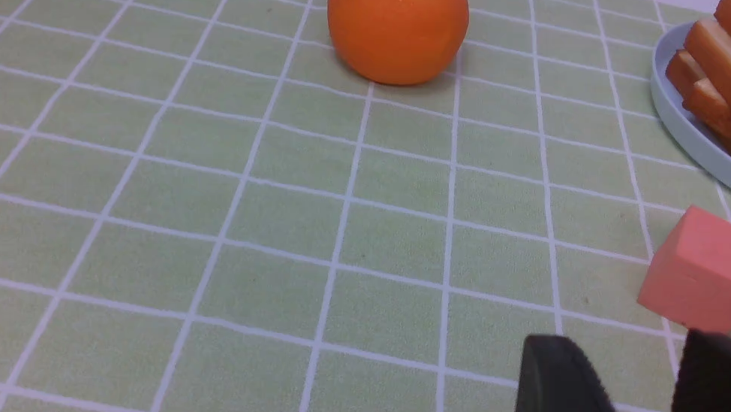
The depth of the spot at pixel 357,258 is 28.5 cm.
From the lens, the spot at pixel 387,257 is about 28.9 cm away.
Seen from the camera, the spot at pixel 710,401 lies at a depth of 10.3 cm.
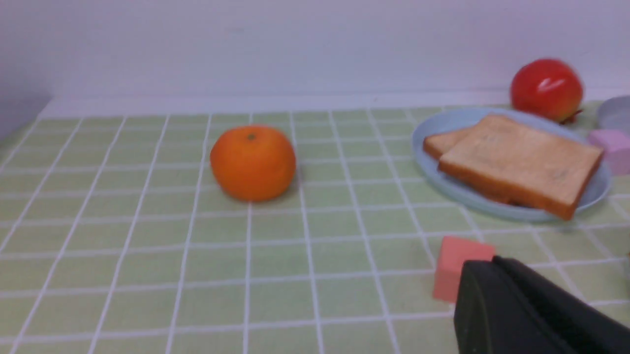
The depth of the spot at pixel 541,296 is 9.7 cm.
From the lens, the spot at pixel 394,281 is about 33.2 cm away.
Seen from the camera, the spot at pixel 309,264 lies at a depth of 34.3 cm.
